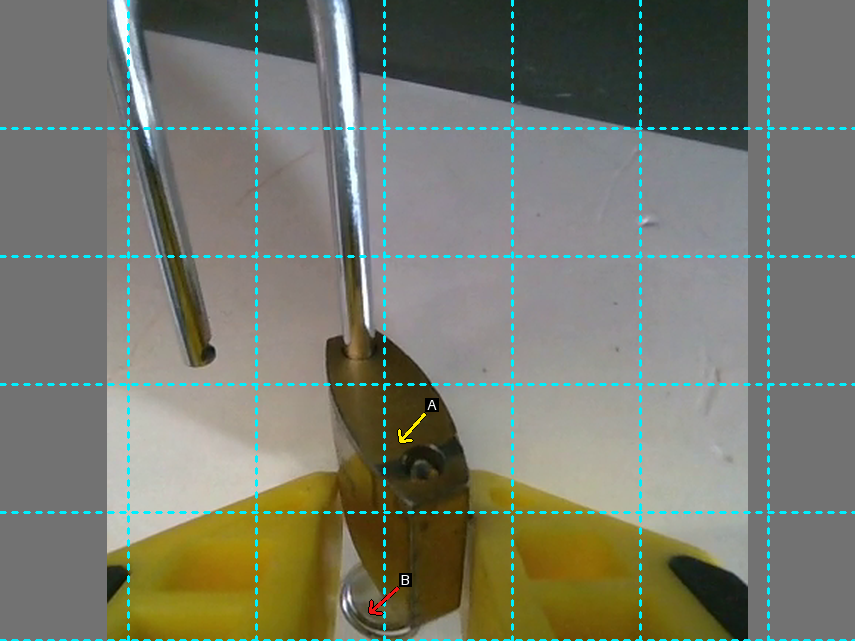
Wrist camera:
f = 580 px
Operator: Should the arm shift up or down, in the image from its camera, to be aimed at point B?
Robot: down
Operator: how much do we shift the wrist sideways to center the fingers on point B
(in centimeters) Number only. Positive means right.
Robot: -0.4
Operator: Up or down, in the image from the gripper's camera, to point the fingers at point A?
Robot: up
